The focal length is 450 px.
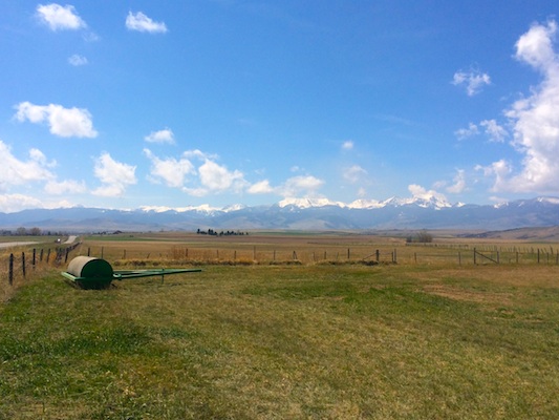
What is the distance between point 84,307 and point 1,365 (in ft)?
24.6

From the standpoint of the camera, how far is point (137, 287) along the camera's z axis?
23592 mm

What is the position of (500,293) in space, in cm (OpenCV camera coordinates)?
(1230, 465, 2513)

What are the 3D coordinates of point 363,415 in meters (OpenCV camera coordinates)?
(1.51, 3.70, 8.09)

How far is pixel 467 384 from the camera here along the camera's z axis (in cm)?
1023

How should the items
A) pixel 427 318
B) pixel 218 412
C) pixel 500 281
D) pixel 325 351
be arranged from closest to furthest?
pixel 218 412, pixel 325 351, pixel 427 318, pixel 500 281

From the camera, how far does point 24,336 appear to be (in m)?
11.3

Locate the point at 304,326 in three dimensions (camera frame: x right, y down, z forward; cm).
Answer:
(85, 396, 1528)

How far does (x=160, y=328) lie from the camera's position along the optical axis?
13.3 meters

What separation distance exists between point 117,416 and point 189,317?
850cm

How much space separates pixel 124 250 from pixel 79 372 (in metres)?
63.6

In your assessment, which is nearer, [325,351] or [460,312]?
[325,351]

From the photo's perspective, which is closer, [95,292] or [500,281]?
[95,292]

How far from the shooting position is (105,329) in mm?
12645

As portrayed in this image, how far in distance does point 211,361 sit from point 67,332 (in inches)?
178

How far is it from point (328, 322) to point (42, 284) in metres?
14.6

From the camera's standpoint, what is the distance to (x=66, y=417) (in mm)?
6859

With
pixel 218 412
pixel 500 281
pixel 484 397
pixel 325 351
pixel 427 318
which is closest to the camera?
pixel 218 412

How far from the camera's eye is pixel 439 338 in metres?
14.5

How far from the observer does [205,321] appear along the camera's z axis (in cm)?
1496

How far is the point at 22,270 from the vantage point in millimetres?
24294

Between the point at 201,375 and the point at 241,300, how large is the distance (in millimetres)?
10667

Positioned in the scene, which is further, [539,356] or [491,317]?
[491,317]
